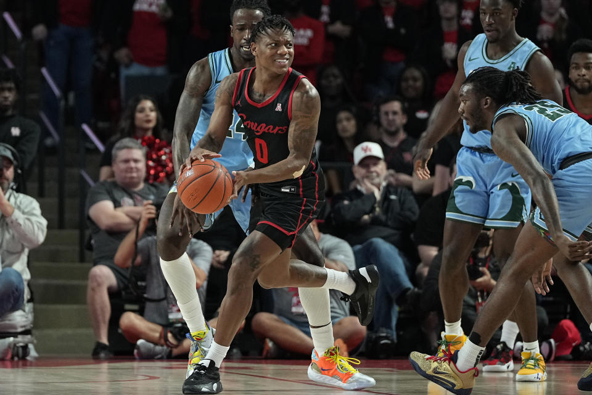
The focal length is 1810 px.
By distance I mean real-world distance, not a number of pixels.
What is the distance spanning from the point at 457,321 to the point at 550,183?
296cm

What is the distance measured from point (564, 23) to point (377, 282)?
10.2 metres

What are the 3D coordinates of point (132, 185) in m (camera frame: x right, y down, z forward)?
(-1.38, -0.10, 15.27)

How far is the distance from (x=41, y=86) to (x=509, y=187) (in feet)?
32.8

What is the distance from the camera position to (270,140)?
941 cm

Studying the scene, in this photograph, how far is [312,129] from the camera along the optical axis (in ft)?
30.3

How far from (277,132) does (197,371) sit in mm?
1361

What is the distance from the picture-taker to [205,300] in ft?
49.4

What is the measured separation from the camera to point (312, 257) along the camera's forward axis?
10250 mm

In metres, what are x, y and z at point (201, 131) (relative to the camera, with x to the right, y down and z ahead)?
(-0.57, -0.40, 11.04)

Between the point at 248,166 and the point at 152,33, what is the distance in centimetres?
966

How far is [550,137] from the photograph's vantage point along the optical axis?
8.87 m

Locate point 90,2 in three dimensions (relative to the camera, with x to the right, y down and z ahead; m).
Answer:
(-2.32, -2.20, 20.50)

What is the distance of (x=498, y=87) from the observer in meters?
9.07

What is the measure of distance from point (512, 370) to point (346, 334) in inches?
81.2

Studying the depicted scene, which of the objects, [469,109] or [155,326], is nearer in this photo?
[469,109]

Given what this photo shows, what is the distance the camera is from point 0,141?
53.7 ft

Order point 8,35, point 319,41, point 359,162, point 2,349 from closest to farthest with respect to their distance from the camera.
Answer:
point 2,349 < point 359,162 < point 319,41 < point 8,35

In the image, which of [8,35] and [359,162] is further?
[8,35]

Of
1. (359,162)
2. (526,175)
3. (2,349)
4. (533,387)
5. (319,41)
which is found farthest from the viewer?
(319,41)

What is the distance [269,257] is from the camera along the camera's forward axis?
8.98m

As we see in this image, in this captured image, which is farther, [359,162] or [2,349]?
[359,162]

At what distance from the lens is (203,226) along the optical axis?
391 inches
